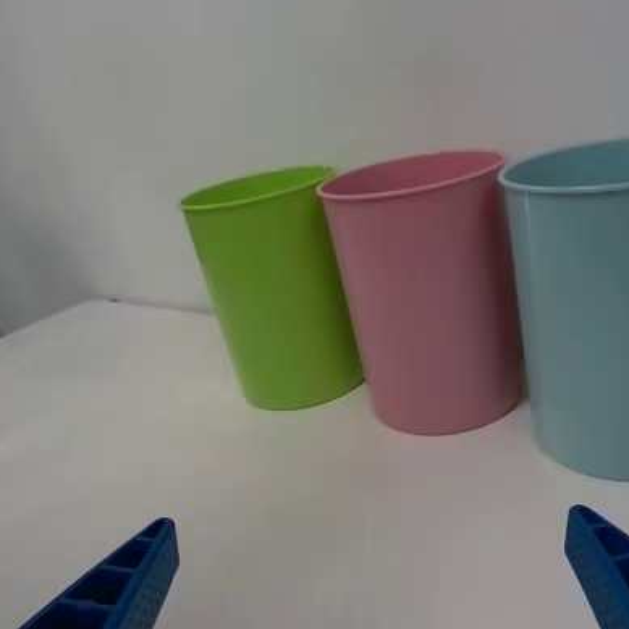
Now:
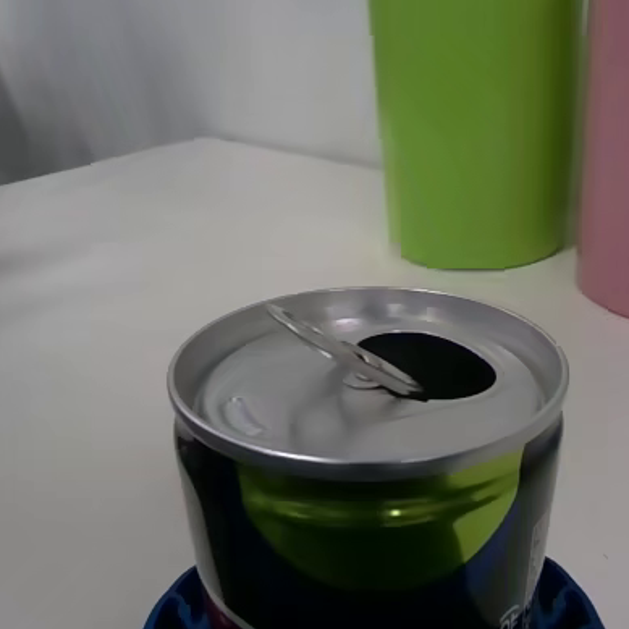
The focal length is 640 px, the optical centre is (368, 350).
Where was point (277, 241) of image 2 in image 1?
[154, 401]
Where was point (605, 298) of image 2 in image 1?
[385, 420]
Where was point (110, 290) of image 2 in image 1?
[22, 465]
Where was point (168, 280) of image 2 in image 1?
[69, 449]
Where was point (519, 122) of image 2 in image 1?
[308, 304]
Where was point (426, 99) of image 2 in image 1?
[240, 297]
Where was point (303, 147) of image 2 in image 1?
[175, 304]
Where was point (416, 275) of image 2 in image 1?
[258, 418]
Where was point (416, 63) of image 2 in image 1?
[229, 275]
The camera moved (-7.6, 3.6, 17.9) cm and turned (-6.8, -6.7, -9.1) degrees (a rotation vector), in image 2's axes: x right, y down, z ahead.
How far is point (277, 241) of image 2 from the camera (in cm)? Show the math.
In image 1: (154, 401)
Lens distortion: small
Without the rotation = (154, 401) rotated by (6.8, 6.7, 9.1) degrees = (235, 297)
Disparity in y = 297 − 241 = 56 px
Pixels from centre = 297 − 350 = -53 px
Depth = (focal length × move down − pixels from centre × move ahead) ÷ disparity = (640 × 3.6 − (-53) × 17.9) ÷ 56 = (2304 − (-948.7)) ÷ 56 = 3252.7 ÷ 56 = 58.1 cm
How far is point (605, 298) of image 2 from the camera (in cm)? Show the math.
In image 1: (385, 420)
Lens distortion: small
Without the rotation = (385, 420) rotated by (6.8, 6.7, 9.1) degrees = (455, 352)
Disparity in x = 455 − 605 = -150 px
Pixels from centre = 455 − 368 = 87 px
Depth = (focal length × move right − pixels from centre × move ahead) ÷ disparity = (640 × (-7.6) − 87 × 17.9) ÷ (-150) = (-4864 − 1557.3) ÷ (-150) = -6421.3 ÷ (-150) = 42.8 cm
